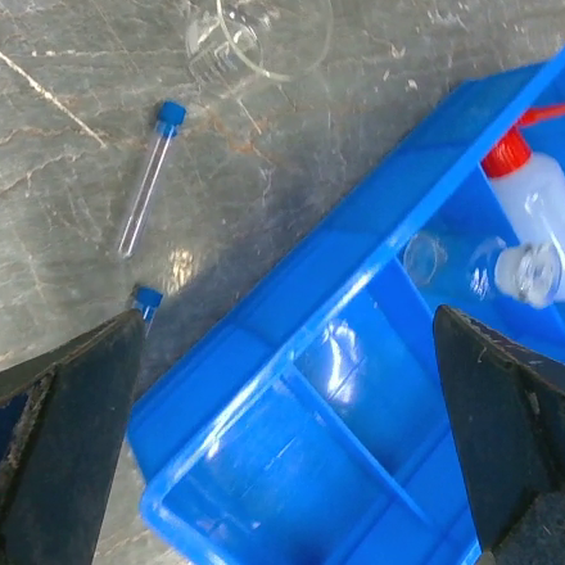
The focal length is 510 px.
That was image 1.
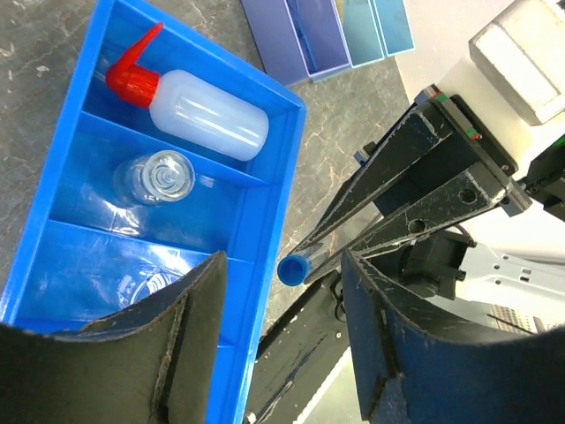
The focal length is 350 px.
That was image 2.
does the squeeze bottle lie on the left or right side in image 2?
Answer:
left
